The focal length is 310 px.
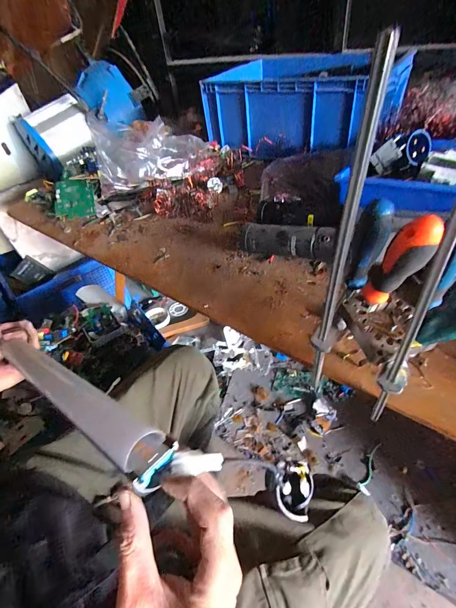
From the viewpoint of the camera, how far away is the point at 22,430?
66.5cm

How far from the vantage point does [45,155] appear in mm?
1214

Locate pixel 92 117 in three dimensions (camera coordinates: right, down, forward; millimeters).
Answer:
(-496, -683, 1122)

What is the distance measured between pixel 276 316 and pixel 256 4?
1.29m

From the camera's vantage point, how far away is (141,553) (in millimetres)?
198

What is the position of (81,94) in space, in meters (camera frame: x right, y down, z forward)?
(-0.586, -0.841, 1.227)

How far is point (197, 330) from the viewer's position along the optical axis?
1.43 meters

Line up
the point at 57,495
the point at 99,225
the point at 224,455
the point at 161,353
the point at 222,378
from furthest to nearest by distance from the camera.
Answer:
the point at 222,378 → the point at 224,455 → the point at 99,225 → the point at 161,353 → the point at 57,495

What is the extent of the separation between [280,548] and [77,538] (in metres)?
0.26

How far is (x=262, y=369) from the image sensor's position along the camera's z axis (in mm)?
1222

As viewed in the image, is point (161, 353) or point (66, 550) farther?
point (161, 353)

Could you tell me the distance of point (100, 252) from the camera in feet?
2.11

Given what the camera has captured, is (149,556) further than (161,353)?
No

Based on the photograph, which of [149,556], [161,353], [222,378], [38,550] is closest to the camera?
[149,556]

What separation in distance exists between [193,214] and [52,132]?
0.89m

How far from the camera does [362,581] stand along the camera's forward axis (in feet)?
1.29

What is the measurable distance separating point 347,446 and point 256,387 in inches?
14.31

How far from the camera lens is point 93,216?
73.7 cm

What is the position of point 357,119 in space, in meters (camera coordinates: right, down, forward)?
(0.293, -0.418, 0.694)

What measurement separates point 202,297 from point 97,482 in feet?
1.05

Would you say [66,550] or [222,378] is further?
[222,378]

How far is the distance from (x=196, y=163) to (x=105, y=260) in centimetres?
36.3

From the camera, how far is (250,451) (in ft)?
3.32
